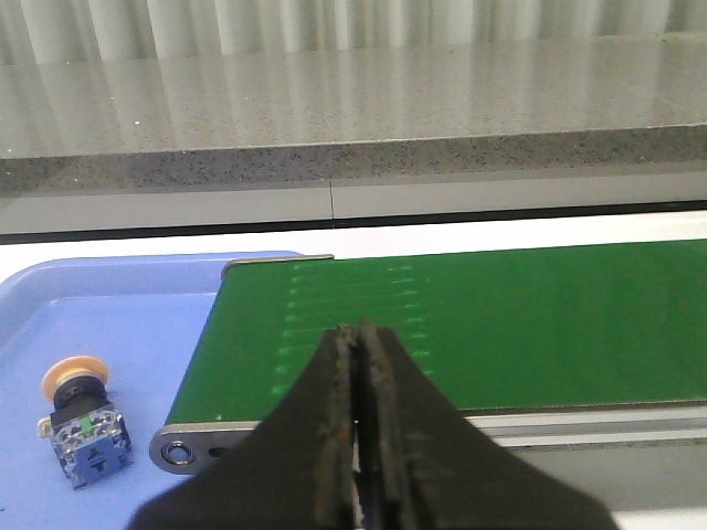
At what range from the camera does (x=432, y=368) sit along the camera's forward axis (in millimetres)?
276

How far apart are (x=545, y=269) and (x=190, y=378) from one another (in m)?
0.225

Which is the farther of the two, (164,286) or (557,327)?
(164,286)

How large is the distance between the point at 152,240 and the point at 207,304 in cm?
15.5

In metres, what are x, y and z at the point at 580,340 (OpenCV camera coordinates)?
(0.119, 0.053, 0.288)

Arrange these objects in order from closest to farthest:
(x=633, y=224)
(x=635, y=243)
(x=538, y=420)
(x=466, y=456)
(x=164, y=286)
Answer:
(x=466, y=456) → (x=538, y=420) → (x=635, y=243) → (x=164, y=286) → (x=633, y=224)

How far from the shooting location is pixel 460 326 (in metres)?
0.304

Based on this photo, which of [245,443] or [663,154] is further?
[663,154]

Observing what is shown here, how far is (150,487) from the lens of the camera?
0.985 feet

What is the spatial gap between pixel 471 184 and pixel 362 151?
0.117 metres

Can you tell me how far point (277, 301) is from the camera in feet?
1.105

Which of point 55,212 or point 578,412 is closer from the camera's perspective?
point 578,412

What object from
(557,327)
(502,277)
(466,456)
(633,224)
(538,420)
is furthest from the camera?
(633,224)

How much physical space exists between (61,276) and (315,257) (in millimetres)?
238

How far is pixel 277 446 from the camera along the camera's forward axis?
0.237ft

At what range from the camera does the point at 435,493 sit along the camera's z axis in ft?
0.200

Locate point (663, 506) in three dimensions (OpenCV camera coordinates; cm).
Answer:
(15.6, 13.4, 27.4)

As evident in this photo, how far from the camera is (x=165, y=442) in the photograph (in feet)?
0.822

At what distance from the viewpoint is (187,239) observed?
22.30 inches

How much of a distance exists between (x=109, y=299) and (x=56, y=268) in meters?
0.051

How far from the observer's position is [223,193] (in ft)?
1.835

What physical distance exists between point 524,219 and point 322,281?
0.290 metres

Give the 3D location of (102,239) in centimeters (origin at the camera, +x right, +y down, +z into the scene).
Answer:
(-26.9, -0.2, 58.0)
